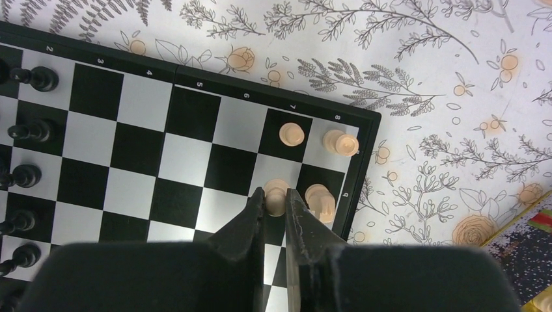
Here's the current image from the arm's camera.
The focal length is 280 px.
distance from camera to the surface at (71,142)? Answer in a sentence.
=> Seen from the camera, the surface at (71,142) lies at a depth of 0.187 meters.
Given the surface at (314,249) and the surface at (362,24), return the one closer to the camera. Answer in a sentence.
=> In the depth comparison of the surface at (314,249) and the surface at (362,24), the closer one is the surface at (314,249).
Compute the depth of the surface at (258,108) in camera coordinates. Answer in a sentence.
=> The distance from the camera to the surface at (258,108) is 0.190 meters.
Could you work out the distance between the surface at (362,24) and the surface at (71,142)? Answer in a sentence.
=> The Euclidean distance from the surface at (362,24) to the surface at (71,142) measures 0.217 meters.
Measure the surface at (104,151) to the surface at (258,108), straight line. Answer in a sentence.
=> The surface at (258,108) lies at a distance from the surface at (104,151) of about 0.108 meters.
